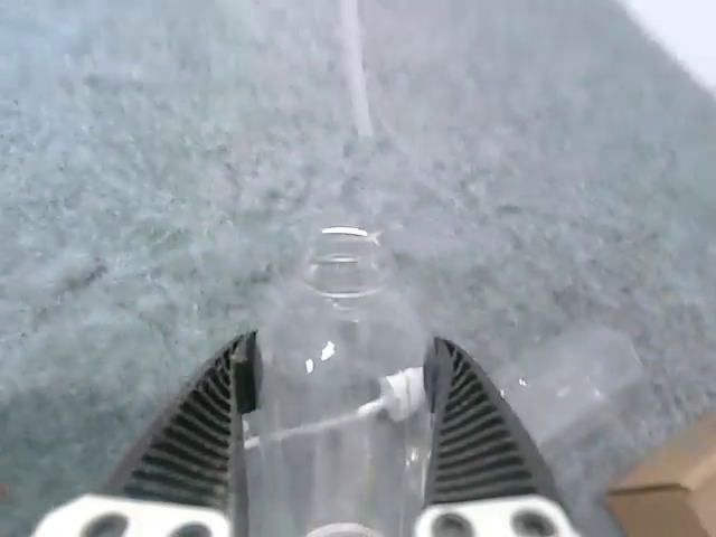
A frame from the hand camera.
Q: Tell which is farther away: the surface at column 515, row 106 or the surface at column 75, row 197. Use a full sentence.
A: Between the surface at column 515, row 106 and the surface at column 75, row 197, the greater distance from the camera belongs to the surface at column 515, row 106.
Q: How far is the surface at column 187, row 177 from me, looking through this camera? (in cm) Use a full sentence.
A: From the lens, the surface at column 187, row 177 is about 26.1 cm away.
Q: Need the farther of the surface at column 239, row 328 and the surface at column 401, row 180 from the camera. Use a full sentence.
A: Between the surface at column 239, row 328 and the surface at column 401, row 180, the more distant from the lens is the surface at column 401, row 180.
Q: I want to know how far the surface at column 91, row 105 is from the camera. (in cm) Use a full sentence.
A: Looking through the camera, the surface at column 91, row 105 is about 27.2 cm away.
